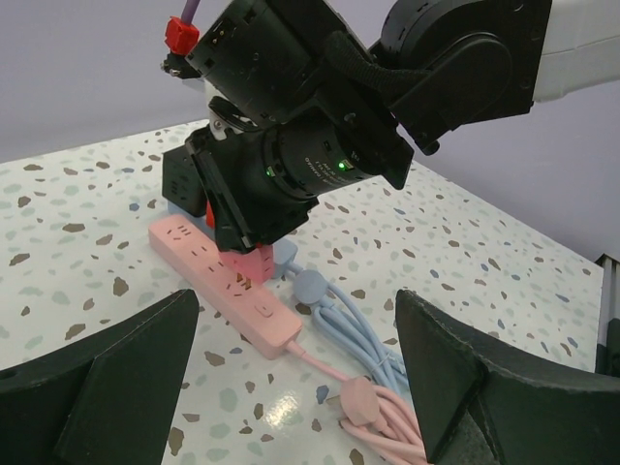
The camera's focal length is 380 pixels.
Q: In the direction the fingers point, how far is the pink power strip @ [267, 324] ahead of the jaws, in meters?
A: 0.094 m
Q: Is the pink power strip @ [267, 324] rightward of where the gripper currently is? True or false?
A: False
